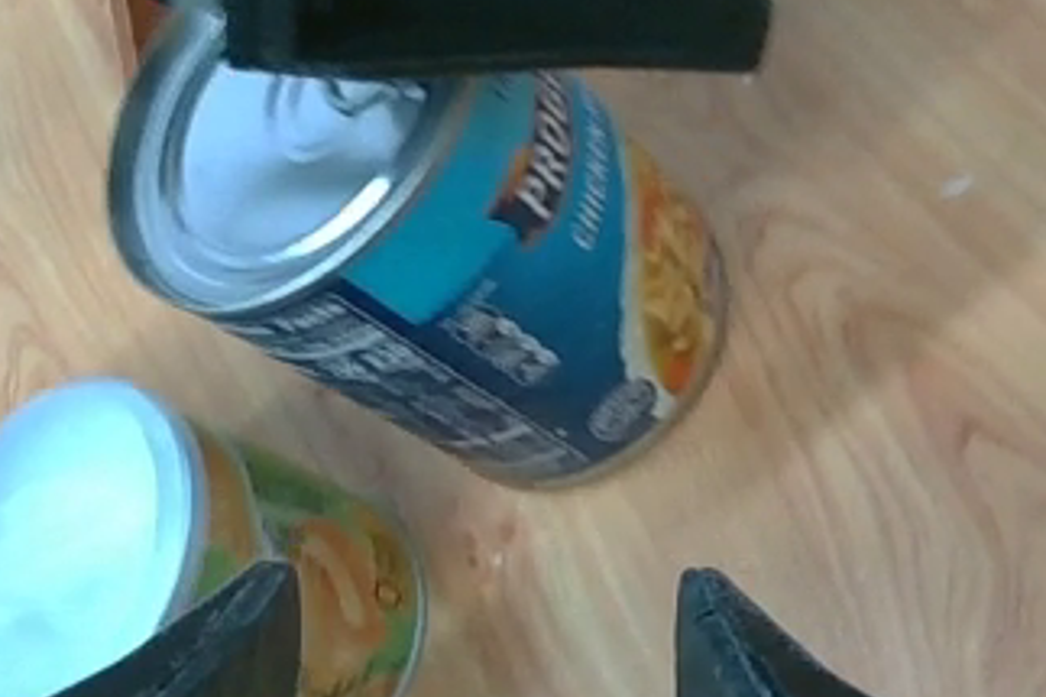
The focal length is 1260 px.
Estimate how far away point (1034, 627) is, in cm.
23.8
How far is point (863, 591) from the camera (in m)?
0.257
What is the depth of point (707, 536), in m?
0.279
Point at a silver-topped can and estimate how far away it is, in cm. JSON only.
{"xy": [464, 254], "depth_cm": 21.9}
